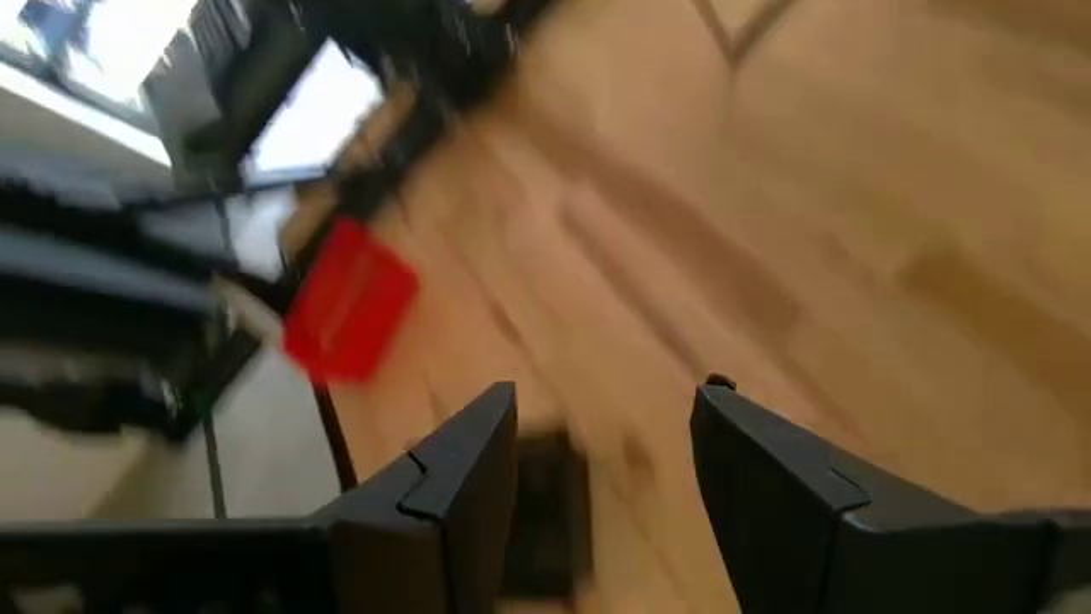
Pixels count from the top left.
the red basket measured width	4.6 in
